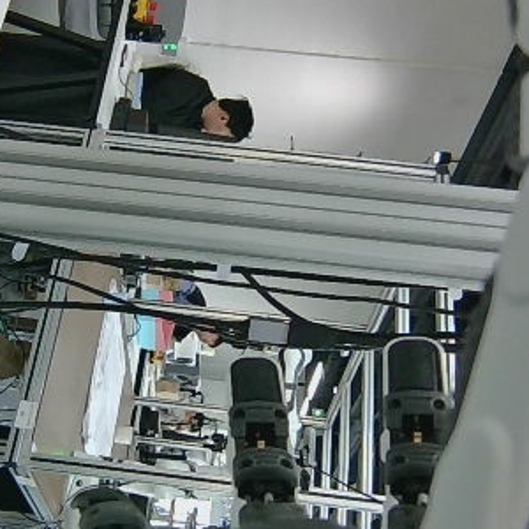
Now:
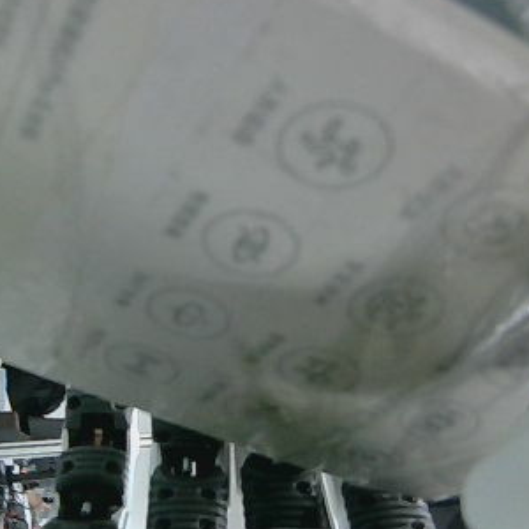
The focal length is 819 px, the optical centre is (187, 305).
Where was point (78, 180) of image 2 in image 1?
out of view
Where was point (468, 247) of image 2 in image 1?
out of view
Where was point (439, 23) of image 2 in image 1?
out of view
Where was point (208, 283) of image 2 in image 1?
out of view
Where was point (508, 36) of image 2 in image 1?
out of view
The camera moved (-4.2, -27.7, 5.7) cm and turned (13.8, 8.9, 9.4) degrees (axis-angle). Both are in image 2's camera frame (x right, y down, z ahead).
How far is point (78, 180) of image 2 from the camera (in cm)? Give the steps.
Match in image 1: out of view, so can't triangulate
Depth ≈ 9.6 cm
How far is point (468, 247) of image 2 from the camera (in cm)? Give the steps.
Match in image 1: out of view, so can't triangulate
Depth ≈ 9.7 cm
